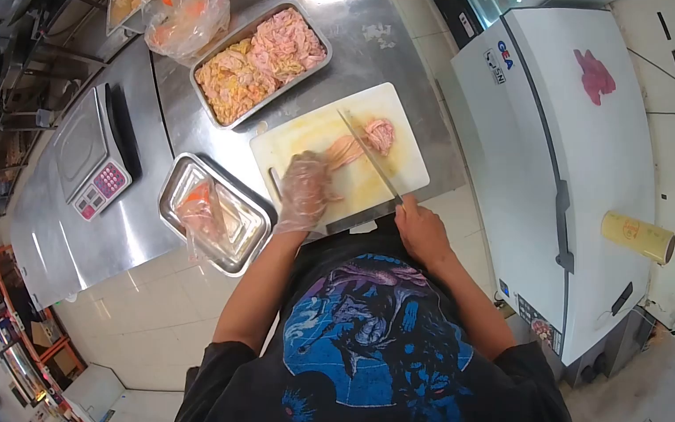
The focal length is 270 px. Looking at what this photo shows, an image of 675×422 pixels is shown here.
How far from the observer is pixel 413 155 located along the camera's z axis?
1.888ft

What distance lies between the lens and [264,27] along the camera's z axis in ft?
1.640

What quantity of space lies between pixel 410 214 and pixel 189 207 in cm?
49.7

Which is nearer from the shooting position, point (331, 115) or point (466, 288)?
point (466, 288)

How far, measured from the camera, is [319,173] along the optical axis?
502mm

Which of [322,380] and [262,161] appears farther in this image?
[262,161]

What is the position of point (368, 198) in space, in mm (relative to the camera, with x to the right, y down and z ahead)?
(68, -27, 589)

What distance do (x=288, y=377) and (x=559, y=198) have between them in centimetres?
88.5

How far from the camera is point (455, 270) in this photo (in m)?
0.449

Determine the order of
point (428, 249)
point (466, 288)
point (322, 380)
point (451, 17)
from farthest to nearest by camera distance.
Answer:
1. point (451, 17)
2. point (428, 249)
3. point (466, 288)
4. point (322, 380)

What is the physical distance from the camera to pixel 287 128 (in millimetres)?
580

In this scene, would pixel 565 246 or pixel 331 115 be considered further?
pixel 565 246

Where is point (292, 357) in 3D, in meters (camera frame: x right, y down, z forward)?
(-0.049, 0.154, 0.254)

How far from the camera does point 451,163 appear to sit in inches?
22.63

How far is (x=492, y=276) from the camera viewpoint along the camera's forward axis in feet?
4.975

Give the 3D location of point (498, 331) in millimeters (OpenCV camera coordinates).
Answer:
(274, 211, 375)

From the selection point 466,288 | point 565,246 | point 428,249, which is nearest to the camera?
point 466,288

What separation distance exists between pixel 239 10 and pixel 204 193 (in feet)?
2.200

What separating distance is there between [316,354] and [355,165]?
41.7 centimetres

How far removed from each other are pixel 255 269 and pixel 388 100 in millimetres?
439

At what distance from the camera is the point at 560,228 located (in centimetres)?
66.4

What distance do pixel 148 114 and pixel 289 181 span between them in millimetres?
501

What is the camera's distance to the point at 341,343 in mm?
265
